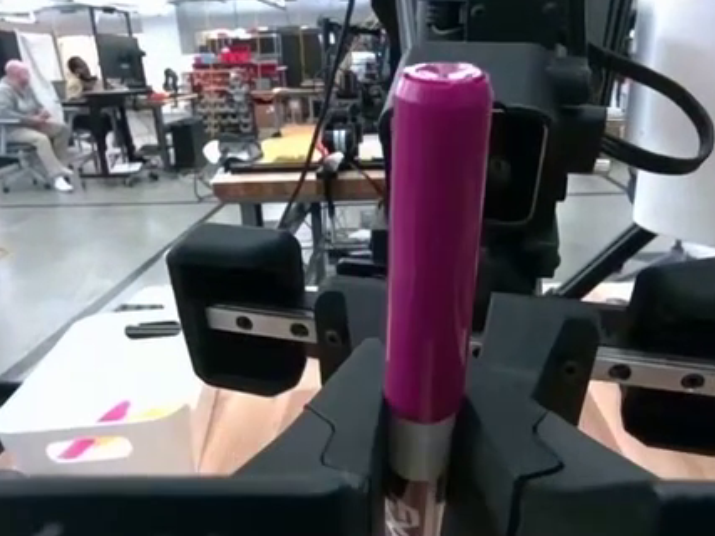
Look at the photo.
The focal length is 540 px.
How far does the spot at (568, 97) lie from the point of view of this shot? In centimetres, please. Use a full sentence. The camera sees the spot at (568, 97) at a depth of 14.8 centimetres.
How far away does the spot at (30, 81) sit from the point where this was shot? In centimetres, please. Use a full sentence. Measured from the camera, the spot at (30, 81) is 476.3 centimetres away.
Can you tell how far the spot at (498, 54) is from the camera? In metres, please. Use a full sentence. The spot at (498, 54) lies at roughly 0.161 metres from the camera.
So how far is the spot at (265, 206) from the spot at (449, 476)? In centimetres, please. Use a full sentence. As the crow flies, the spot at (265, 206) to the spot at (449, 476) is 189.5 centimetres.
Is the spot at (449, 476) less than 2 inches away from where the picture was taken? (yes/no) No.
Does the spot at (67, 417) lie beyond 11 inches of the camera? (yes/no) Yes.
